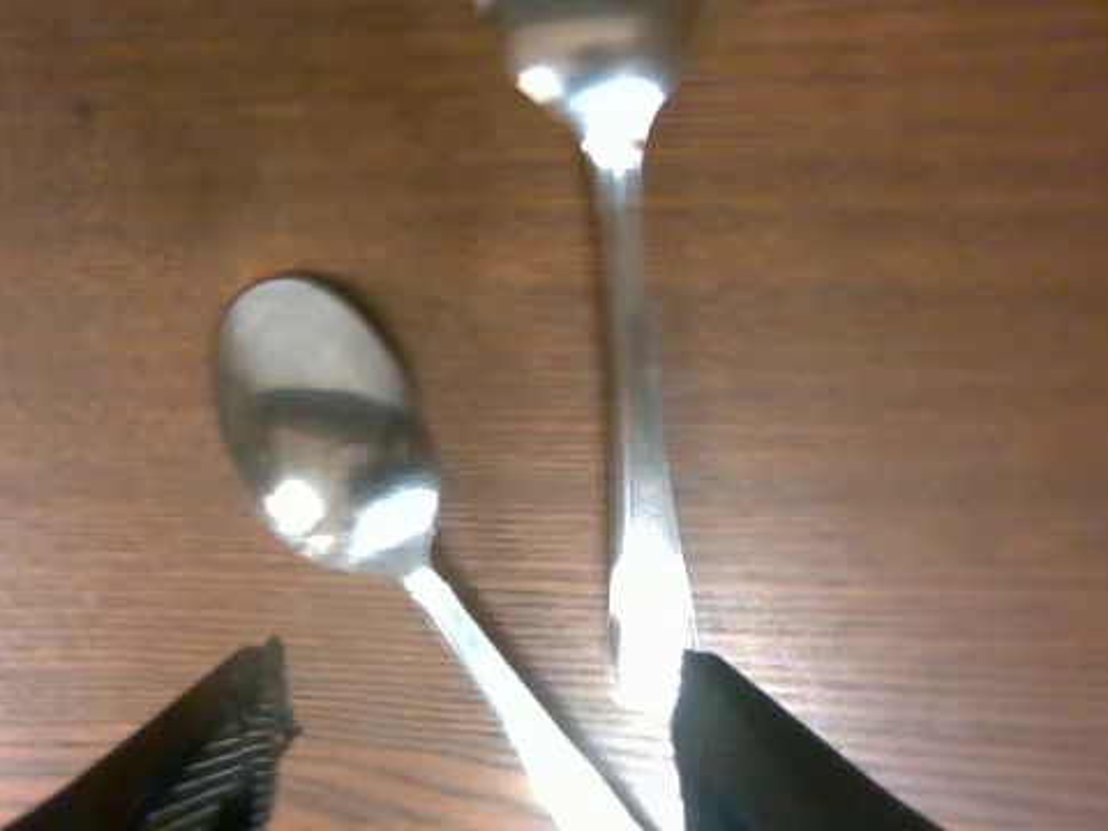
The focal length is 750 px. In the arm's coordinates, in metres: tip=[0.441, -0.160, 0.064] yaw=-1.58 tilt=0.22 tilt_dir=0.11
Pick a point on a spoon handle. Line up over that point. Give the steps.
Spoon handle: pixel (578, 797)
Going straight down, the gripper lands at: (481, 497)
Offset right in the picture ~ 0.025 m
Offset up in the picture ~ -0.078 m
Picture right, in the arm's axes = (cos(yaw), sin(yaw)) = (cos(-1.58), sin(-1.58)) = (-0.009, -1.000)
Picture up, in the arm's axes = (-sin(yaw), cos(yaw)) = (1.000, -0.009)
Move = offset right * picture right + offset up * picture up = 0.025 * (-0.009, -1.000) + (-0.078) * (1.000, -0.009) = (-0.078, -0.024) m
New position = tip + move = (0.441, -0.160) + (-0.078, -0.024) = (0.363, -0.184) m
Distance to move = sqrt((-0.078)**2 + (-0.024)**2) = 0.082 m
Lined up to begin with (within 0.02 m)? 0.082 >= 0.02, so no
